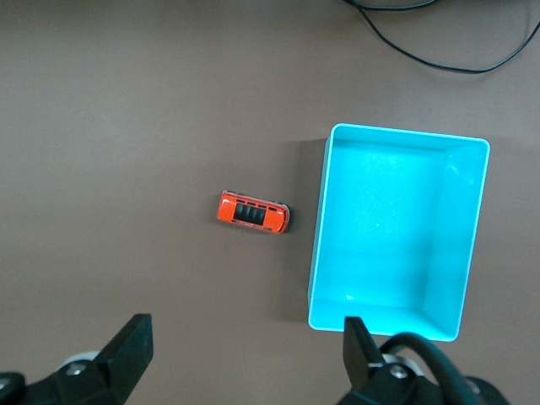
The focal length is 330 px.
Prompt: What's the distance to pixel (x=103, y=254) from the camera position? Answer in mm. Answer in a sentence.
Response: The z-distance from the camera to pixel (x=103, y=254) is 601 millimetres.

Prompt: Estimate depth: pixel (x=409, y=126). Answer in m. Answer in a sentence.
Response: Pixel (x=409, y=126) appears at a camera distance of 0.577 metres.

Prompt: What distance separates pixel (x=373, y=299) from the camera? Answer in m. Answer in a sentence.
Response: The estimated depth of pixel (x=373, y=299) from the camera is 0.607 metres.

